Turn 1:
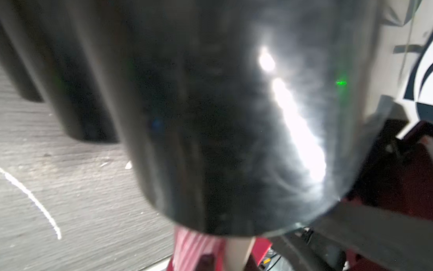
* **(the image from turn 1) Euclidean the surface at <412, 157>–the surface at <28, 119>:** 21.9 cm
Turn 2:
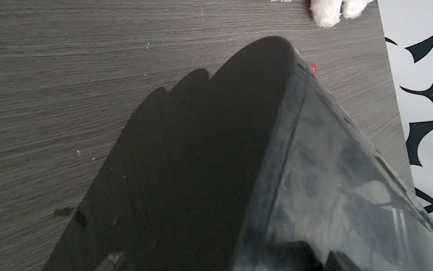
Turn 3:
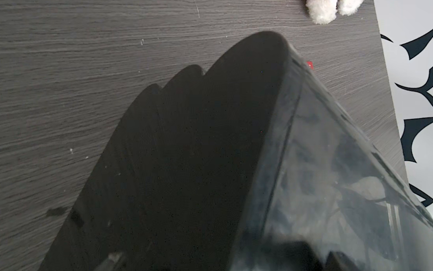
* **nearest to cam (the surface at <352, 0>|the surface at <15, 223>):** The surface at <15, 223>
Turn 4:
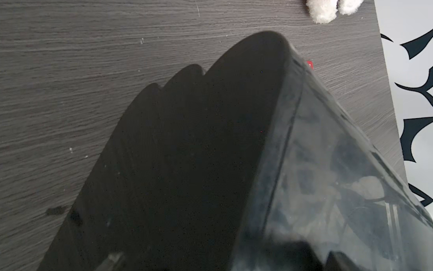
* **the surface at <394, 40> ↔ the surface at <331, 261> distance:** 78.5 cm
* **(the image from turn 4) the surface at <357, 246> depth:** 11.1 cm
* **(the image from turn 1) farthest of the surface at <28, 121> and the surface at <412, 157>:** The surface at <28, 121>
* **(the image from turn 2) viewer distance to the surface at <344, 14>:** 50.4 cm
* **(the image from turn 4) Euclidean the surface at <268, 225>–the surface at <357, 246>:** 5.5 cm
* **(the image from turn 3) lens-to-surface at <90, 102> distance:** 22.2 cm
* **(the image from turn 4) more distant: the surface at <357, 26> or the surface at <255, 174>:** The surface at <357, 26>
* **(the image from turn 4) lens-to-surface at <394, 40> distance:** 67.9 cm
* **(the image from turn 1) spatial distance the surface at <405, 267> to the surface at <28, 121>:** 20.7 cm
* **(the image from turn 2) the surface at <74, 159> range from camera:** 21.4 cm
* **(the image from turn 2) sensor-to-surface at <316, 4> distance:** 42.1 cm
